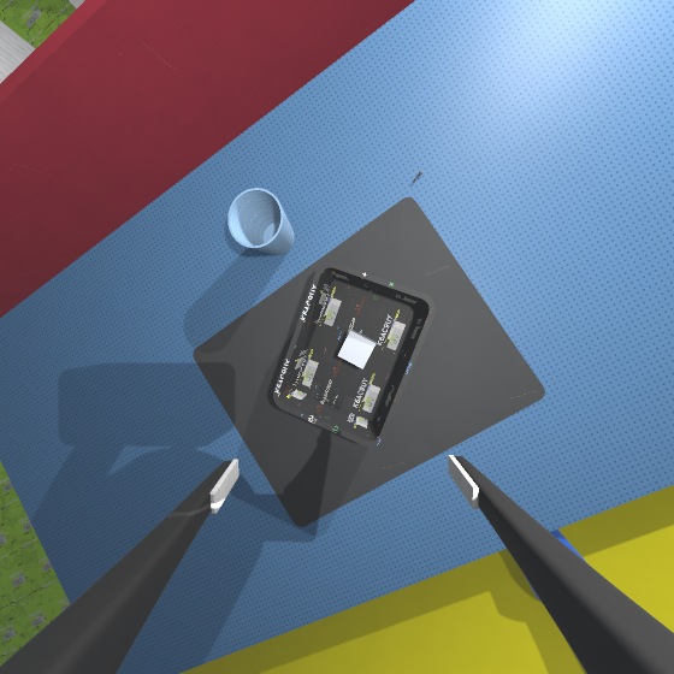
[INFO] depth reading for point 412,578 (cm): 45.3
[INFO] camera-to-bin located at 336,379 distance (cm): 45.7
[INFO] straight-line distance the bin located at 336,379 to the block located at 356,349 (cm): 8.0
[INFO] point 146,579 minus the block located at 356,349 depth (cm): -34.1
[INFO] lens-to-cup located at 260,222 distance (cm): 44.6
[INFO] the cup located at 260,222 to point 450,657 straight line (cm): 77.5
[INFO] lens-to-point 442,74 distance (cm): 41.4
